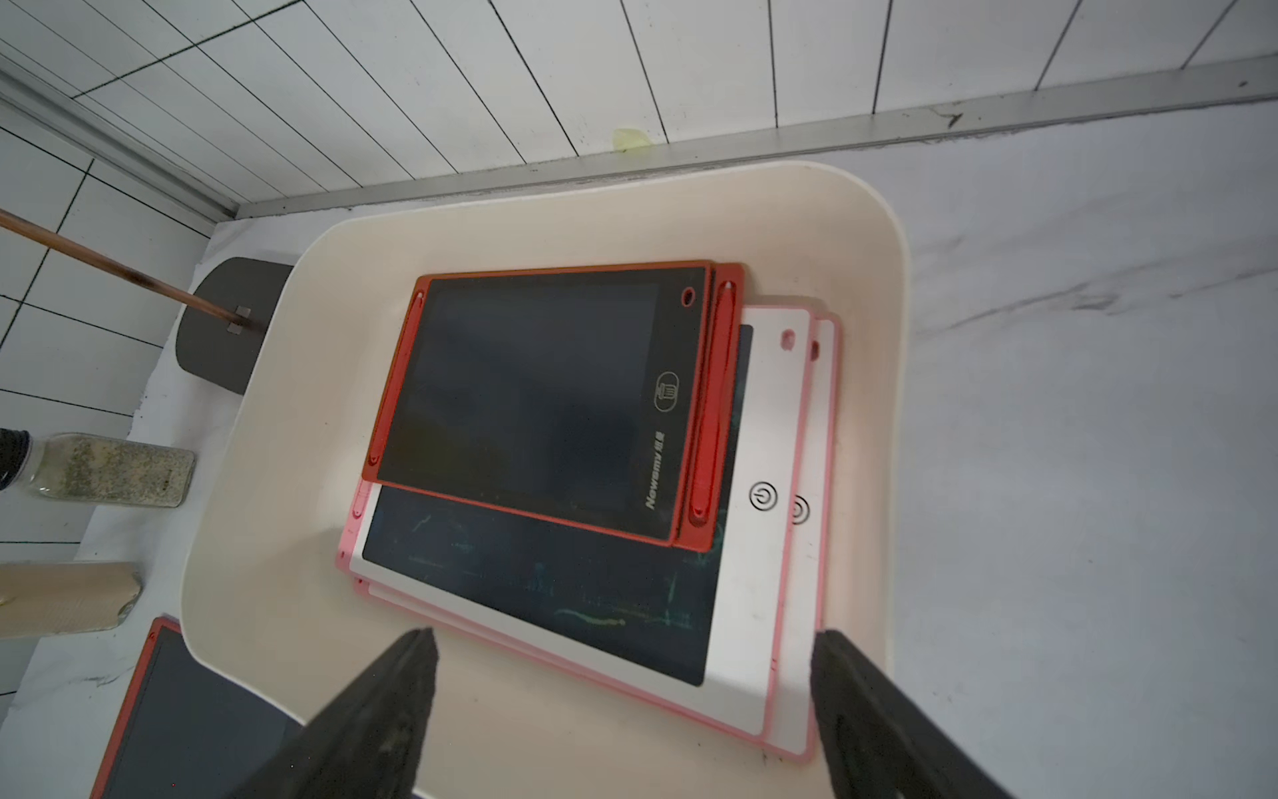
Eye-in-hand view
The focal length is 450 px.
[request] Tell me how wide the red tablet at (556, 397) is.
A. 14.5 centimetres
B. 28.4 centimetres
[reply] A.
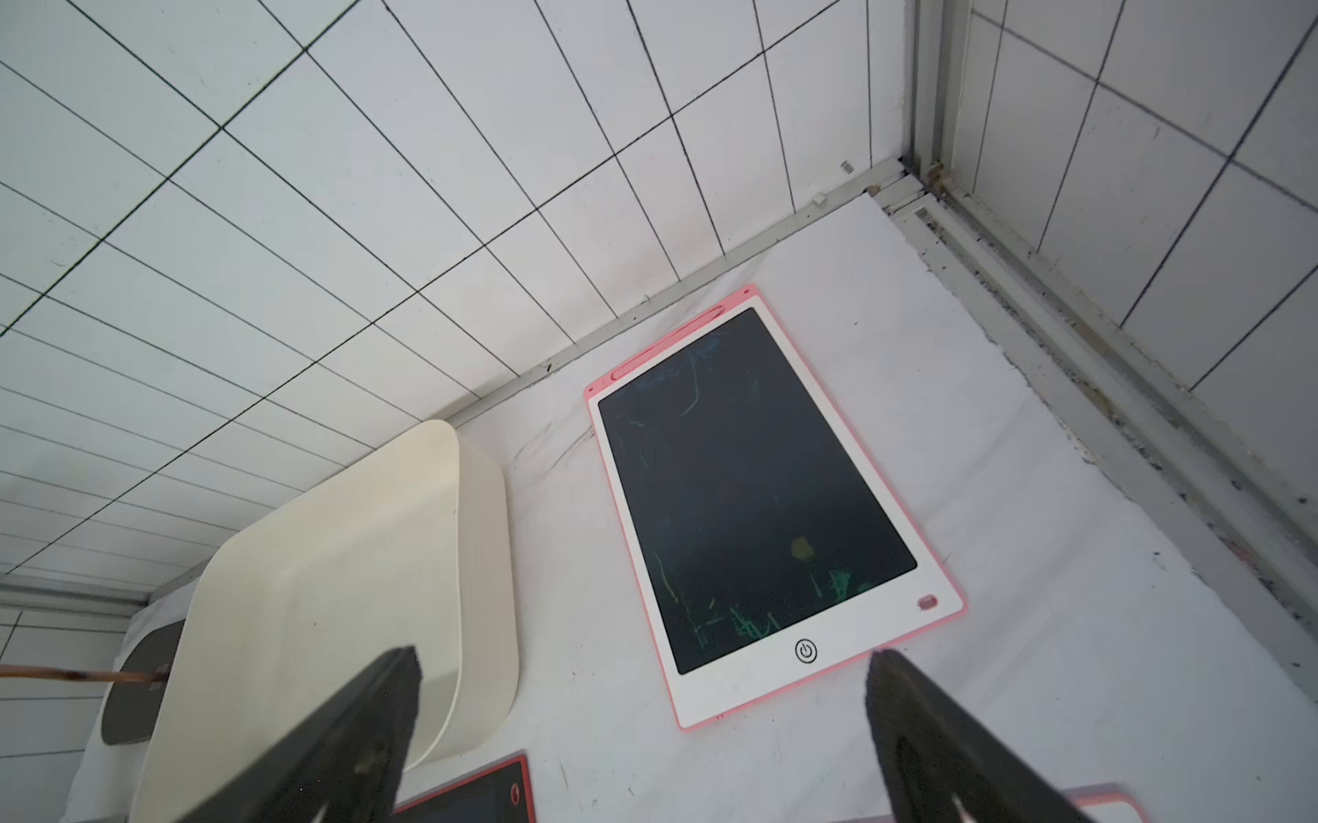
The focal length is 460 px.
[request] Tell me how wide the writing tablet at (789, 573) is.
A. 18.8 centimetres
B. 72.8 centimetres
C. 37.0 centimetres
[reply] A.
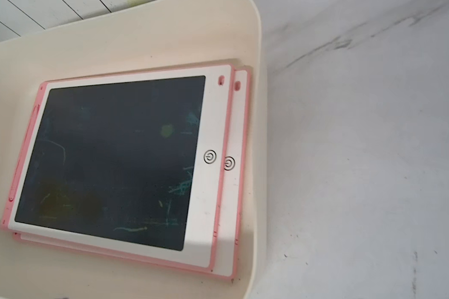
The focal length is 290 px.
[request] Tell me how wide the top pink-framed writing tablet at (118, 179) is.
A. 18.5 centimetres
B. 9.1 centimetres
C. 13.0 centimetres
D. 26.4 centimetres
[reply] A.
